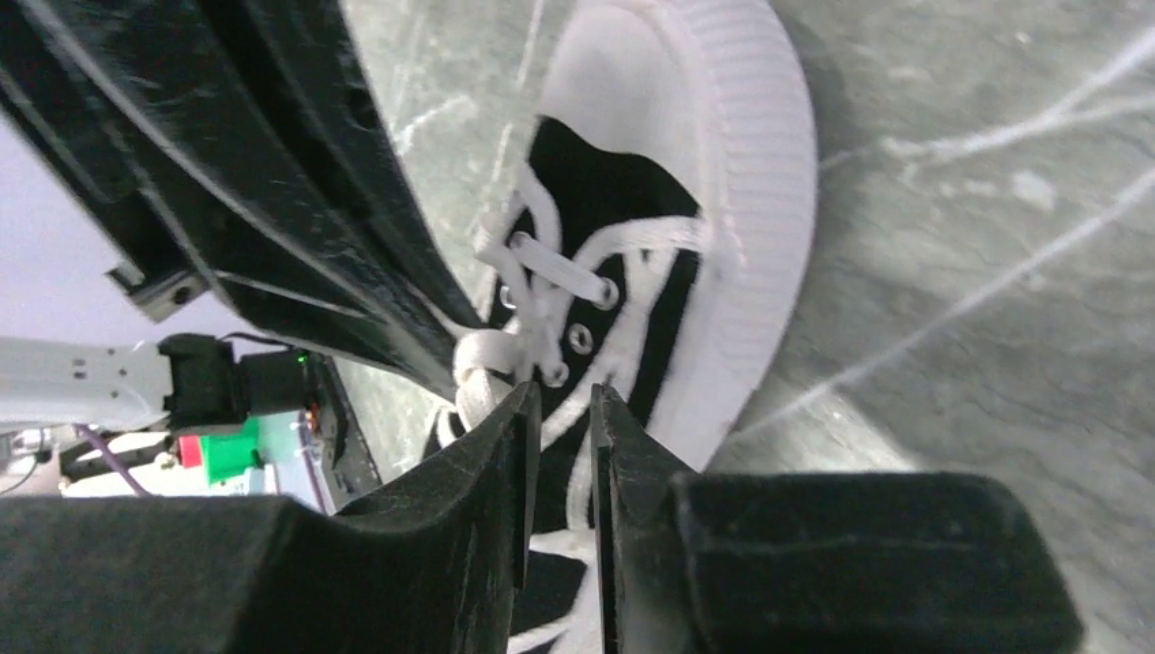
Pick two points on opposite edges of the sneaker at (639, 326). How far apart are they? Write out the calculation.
Actual span ≈ 8.8 cm
Opposite edges: (493, 268), (762, 375)
Span in the image = √((762 - 493)² + (375 - 268)²) = 289 px
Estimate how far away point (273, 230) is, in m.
0.13
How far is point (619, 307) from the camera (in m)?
0.15
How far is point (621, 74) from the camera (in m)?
0.15
